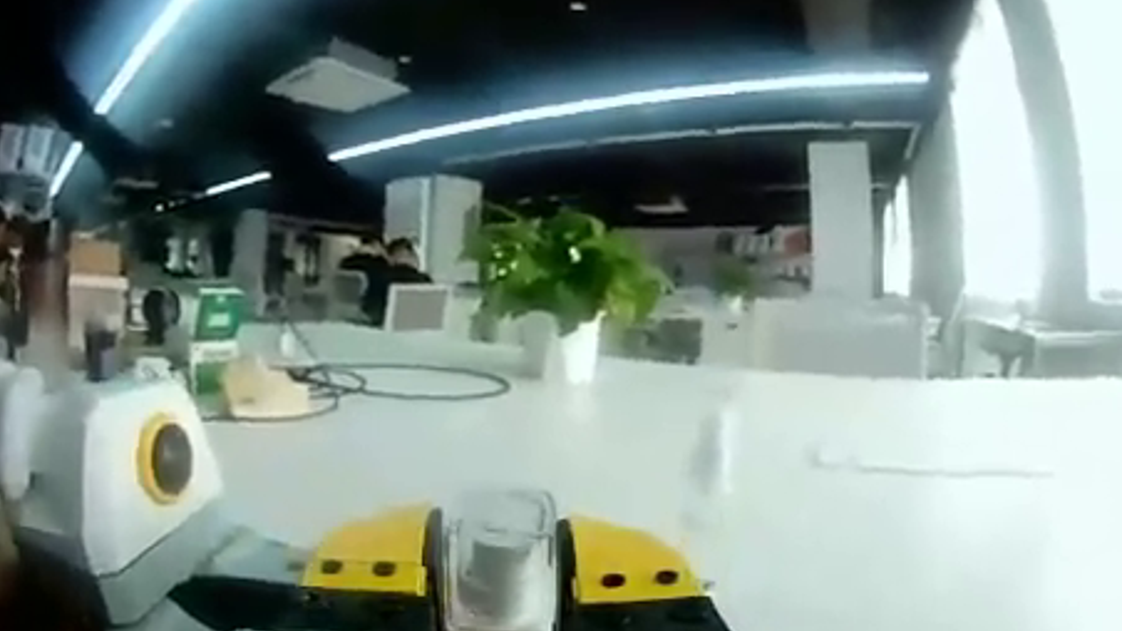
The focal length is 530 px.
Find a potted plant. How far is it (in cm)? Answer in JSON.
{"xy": [559, 274], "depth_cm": 87.0}
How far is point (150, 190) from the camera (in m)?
4.80
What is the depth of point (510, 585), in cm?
10.8
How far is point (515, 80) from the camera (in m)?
3.83
